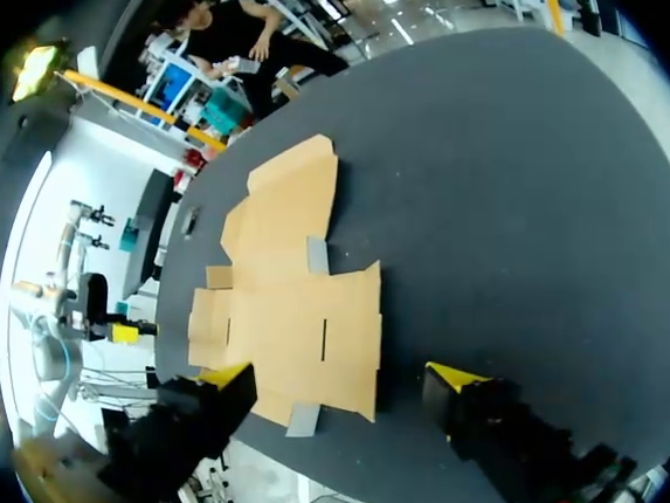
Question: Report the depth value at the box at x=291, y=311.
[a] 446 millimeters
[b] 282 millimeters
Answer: [b]

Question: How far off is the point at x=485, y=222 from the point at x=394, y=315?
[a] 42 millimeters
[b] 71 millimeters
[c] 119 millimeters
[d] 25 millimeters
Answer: [c]

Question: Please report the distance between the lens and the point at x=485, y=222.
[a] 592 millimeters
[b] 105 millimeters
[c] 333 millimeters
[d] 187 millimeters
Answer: [d]

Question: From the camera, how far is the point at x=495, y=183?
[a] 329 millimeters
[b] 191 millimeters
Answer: [b]

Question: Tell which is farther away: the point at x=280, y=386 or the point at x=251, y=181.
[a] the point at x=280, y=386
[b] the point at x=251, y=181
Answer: [b]

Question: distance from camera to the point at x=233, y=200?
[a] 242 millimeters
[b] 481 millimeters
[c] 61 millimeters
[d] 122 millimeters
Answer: [b]

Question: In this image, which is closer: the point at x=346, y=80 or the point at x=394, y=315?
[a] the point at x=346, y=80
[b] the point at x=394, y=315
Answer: [b]

